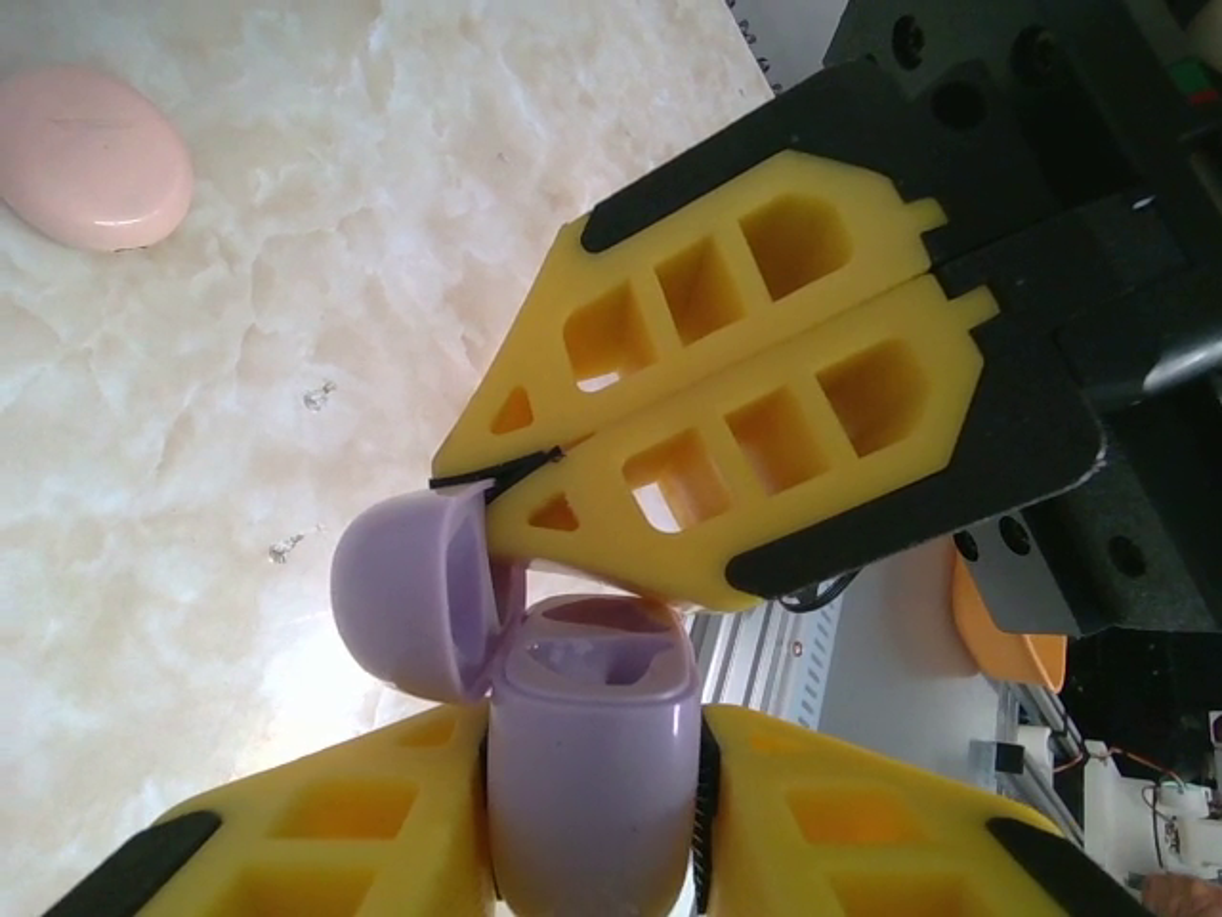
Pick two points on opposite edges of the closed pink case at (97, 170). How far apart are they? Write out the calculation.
Actual span ≈ 4.8 cm
Edge pixels: (97, 71), (97, 249)
Span in the image = 249 - 71 = 178 px
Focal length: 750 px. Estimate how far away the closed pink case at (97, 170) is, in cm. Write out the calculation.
Distance = focal length × actual span / span in the image = 750 × 4.8 / 178 = 20.2 cm
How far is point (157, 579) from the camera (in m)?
0.216
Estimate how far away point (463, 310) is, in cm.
31.3
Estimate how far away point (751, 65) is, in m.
0.537
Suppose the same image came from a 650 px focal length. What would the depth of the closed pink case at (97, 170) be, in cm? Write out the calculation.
Distance = focal length × actual span / span in the image = 650 × 4.8 / 178 = 17.5 cm
